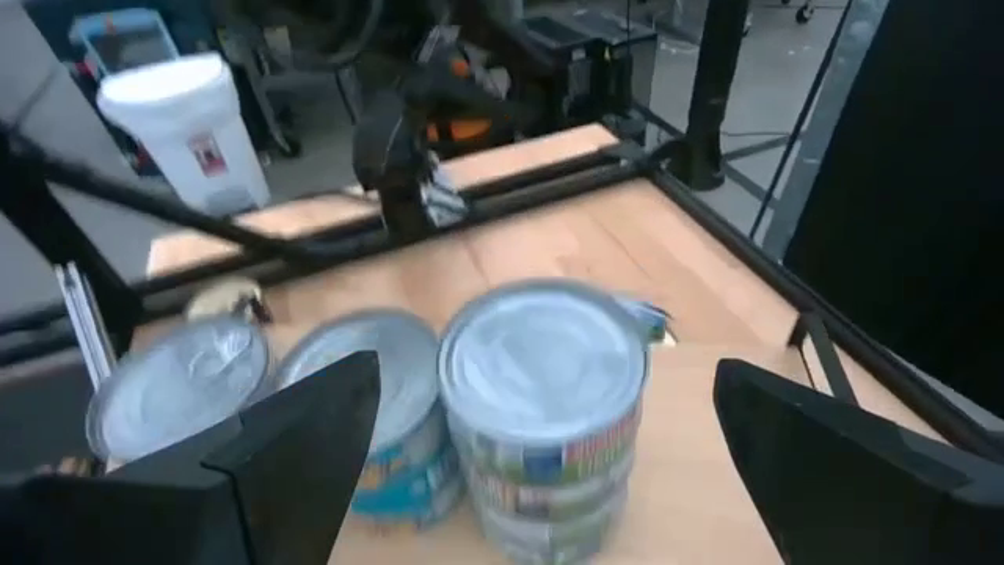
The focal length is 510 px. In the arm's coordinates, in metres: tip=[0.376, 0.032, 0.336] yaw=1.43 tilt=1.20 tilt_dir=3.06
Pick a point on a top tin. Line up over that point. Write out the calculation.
Top tin: pixel (542, 352)
Spot straight below the gripper: below the picture
Offset right in the picture ≈ -0.006 m
Offset up in the picture ≈ 0.065 m
Picture right, in the arm's axes = (cos(yaw), sin(yaw)) = (cos(1.43), sin(1.43)) = (0.140, 0.990)
Picture up, in the arm's axes = (-sin(yaw), cos(yaw)) = (-0.990, 0.140)
Move = offset right × picture right + offset up × picture up = -0.006 × (0.140, 0.990) + 0.065 × (-0.990, 0.140) = (-0.065, 0.003) m
New position = tip + move = (0.376, 0.032) + (-0.065, 0.003) = (0.311, 0.035) m
Distance to move = √((-0.065)² + 0.003²) = 0.065 m
Already lined up (within 0.02 m)? 0.065 ≥ 0.02, so no
